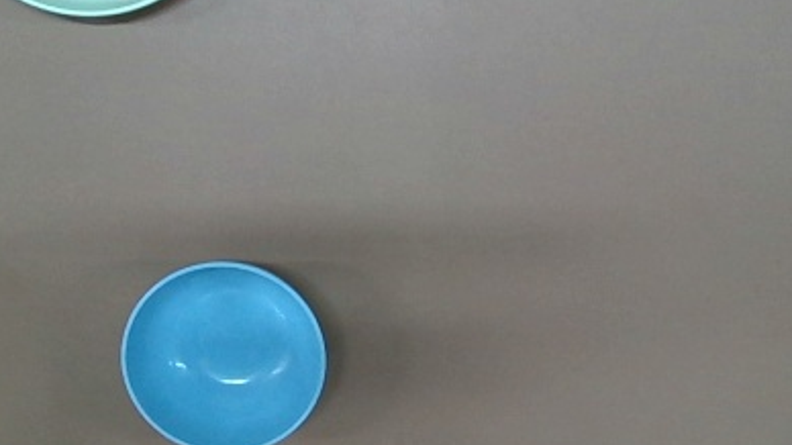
<question>Is the 200 millimeters finger gap wide enough to fit the blue bowl at x=221, y=354?</question>
<answer>Yes</answer>
<question>The camera is staying still. Which way should the blue bowl at x=221, y=354 move so it's centred from side to side in the photo?</question>
<answer>Right</answer>
